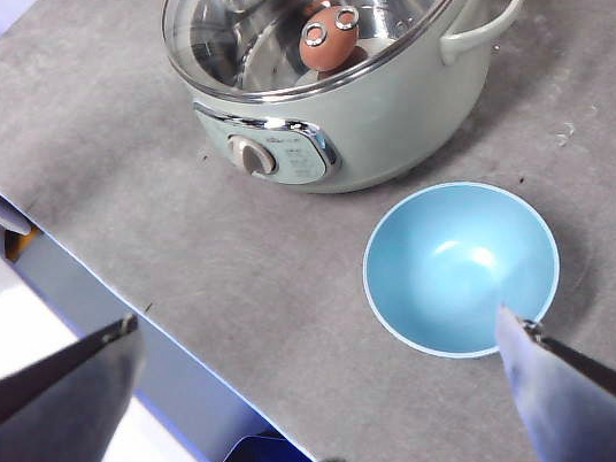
**Question:** what is distance of the spot at pixel (614, 285) to the camera
[a] 180 mm
[b] 637 mm
[c] 1196 mm
[d] 339 mm
**Answer:** [d] 339 mm

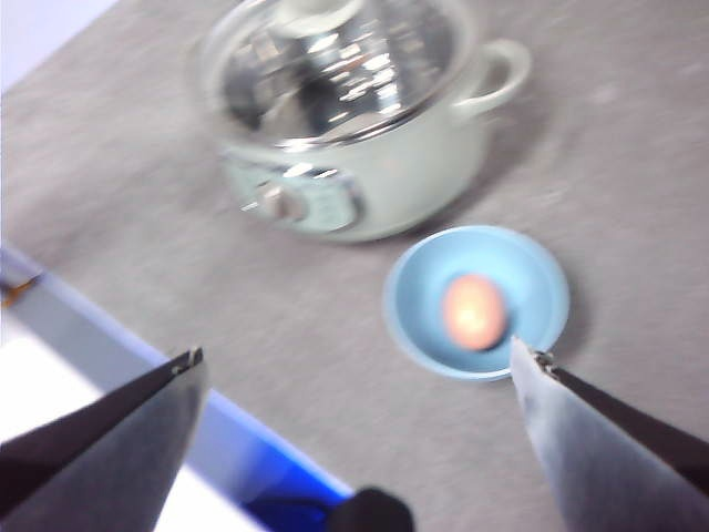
**Question:** what is distance of the spot at pixel (260, 112) to the camera
[a] 476 mm
[b] 252 mm
**Answer:** [a] 476 mm

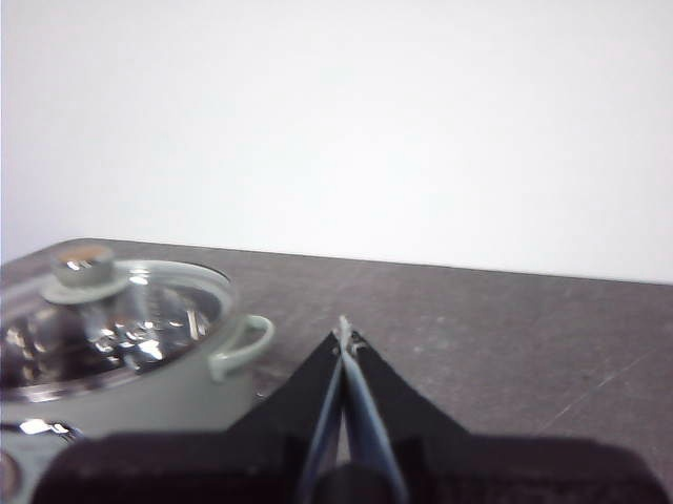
**Question:** what is distance of the spot at pixel (587, 340) to the camera
[a] 1543 mm
[b] 365 mm
[c] 954 mm
[d] 590 mm
**Answer:** [d] 590 mm

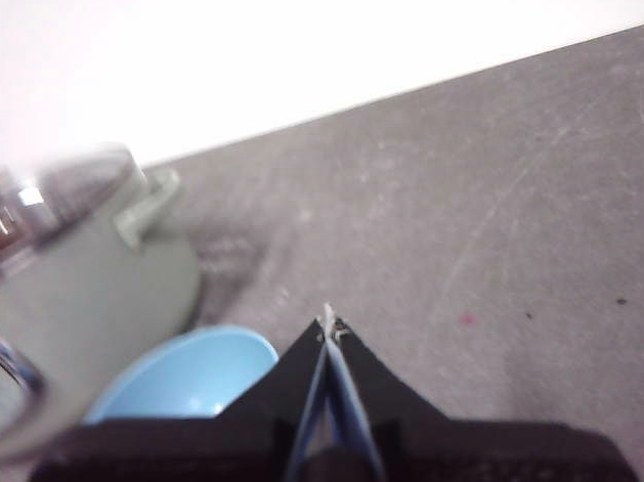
**Question:** what is distance of the spot at pixel (596, 273) to the camera
[a] 300 mm
[b] 592 mm
[c] 152 mm
[d] 1168 mm
**Answer:** [a] 300 mm

